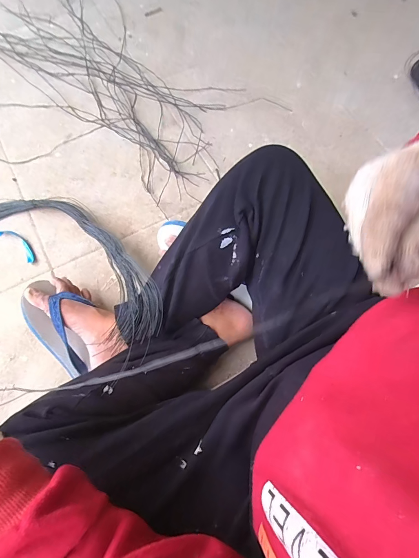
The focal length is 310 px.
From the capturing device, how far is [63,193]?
0.678 metres

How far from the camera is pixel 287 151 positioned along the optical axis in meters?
0.456

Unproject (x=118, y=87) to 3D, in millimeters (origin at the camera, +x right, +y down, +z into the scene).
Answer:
(-217, -457, 759)

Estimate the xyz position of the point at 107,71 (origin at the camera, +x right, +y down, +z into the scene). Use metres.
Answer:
(-0.254, -0.515, 0.788)

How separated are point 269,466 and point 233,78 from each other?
85.1 centimetres

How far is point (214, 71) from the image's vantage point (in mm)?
808

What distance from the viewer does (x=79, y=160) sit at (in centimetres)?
70.6

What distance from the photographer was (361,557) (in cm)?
15.2

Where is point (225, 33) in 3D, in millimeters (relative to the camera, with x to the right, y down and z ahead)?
(44, -663, 866)

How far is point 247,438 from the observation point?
35.5 cm

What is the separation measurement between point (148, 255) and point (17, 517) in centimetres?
46.2

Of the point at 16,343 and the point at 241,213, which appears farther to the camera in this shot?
the point at 16,343

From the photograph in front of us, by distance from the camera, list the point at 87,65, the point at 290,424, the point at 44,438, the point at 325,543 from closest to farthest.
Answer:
the point at 325,543, the point at 290,424, the point at 44,438, the point at 87,65

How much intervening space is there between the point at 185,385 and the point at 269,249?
0.231 m

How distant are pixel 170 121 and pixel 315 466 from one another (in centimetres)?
76.5

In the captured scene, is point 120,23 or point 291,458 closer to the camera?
point 291,458

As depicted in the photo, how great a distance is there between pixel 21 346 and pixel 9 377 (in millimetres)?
54

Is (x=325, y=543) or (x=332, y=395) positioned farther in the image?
(x=332, y=395)

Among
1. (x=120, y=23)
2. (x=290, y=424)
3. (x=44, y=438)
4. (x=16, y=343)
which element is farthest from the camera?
(x=120, y=23)

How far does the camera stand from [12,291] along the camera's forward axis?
1.914 ft

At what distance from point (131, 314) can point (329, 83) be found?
30.11 inches

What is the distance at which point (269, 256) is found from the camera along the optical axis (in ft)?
1.433

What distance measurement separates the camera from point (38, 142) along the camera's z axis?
71.6cm
